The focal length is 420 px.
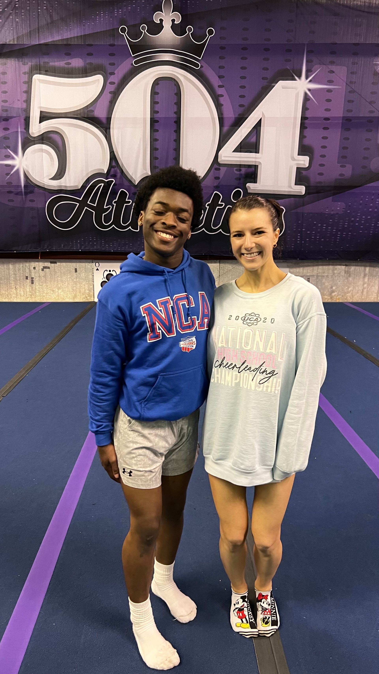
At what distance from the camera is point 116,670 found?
1.51 metres

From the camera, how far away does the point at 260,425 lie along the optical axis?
142 centimetres

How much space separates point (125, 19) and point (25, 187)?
280 cm

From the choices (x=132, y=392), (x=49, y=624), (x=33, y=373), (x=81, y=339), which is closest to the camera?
(x=132, y=392)

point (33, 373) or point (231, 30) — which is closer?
point (33, 373)

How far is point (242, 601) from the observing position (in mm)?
1686

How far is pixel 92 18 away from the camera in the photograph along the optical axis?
237 inches

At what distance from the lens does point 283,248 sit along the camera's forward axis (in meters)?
6.57

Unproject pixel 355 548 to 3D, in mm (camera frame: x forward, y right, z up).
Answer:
(2109, 836, -1068)

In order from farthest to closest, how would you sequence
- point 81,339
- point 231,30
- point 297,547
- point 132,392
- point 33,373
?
point 231,30 → point 81,339 → point 33,373 → point 297,547 → point 132,392

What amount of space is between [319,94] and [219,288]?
6.01 meters

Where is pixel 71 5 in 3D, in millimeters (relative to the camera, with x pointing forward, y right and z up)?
(6012, -1695, 4772)

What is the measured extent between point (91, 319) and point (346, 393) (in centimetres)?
368

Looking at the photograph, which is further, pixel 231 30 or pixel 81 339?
pixel 231 30

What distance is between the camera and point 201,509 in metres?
2.39

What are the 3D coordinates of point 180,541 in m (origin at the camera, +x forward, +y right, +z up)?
(2.06, -0.05, -1.01)

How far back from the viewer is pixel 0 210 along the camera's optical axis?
6.51 m

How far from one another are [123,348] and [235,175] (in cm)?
573

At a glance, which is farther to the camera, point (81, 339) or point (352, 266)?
point (352, 266)

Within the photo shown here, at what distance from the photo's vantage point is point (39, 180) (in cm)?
643

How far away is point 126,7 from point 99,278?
3900 millimetres

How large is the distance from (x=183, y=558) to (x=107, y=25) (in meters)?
6.95

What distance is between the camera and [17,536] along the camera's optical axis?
2.17 metres
